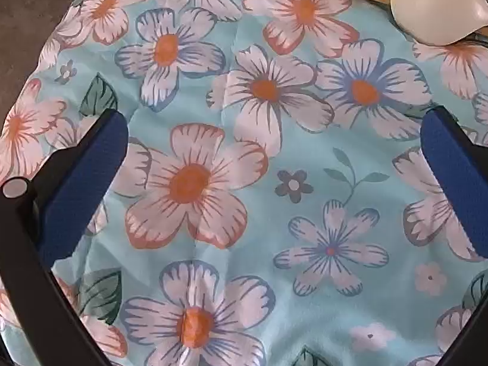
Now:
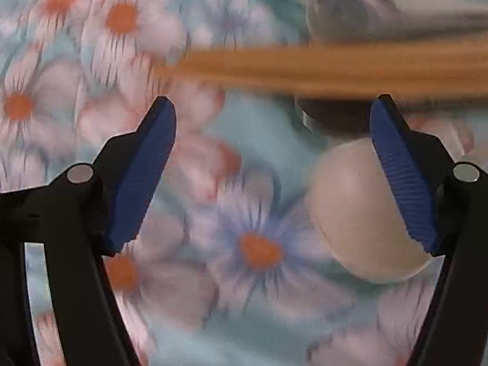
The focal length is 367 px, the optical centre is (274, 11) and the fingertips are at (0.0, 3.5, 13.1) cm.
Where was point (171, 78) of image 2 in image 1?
out of view
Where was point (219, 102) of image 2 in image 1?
[348, 4]
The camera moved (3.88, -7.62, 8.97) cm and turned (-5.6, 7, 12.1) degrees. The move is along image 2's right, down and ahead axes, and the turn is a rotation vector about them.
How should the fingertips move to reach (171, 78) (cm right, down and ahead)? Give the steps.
Same point in image 1: out of view, so can't triangulate
Depth by eye ~ 16.5 cm
Right of the camera ~ -4.8 cm
Down from the camera ~ 3.1 cm
From the fingertips = (right, down, depth) - fingertips = (-4.8, 3.1, 16.5) - (0.0, 3.5, 13.1) = (-4.8, -0.4, 3.4) cm
Would closing now pinch that exact spot? no
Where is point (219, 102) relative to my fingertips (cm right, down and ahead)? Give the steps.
Same point in image 1: (348, 4)
Lens distortion: small
Corrected for the turn = (348, 4) rotated by (5.6, -7, -12.1) degrees = (296, -42)
Parallax in y = -42 - 102 = -144 px
Pixels from centre = -42 - 11 = -53 px
Depth = (focal length * move down - pixels from centre * move ahead) / parallax = (367 * (-7.62) - (-53) * 8.97) / (-144) = (-2796.54 - (-475.41)) / (-144) = -2321.13 / (-144) = 16.1 cm
Right of the camera = (x - centre x) * depth / focal length = (219 - 274) * 16.1 / 367 = -2.4 cm
Down from the camera = (y - centre y) * depth / focal length = (102 - 11) * 16.1 / 367 = 4.0 cm
From the fingertips = (right, down, depth) - fingertips = (-2.4, 4.0, 16.1) - (0.0, 3.5, 13.1) = (-2.4, 0.5, 3.0) cm
Would closing now pinch that exact spot? no
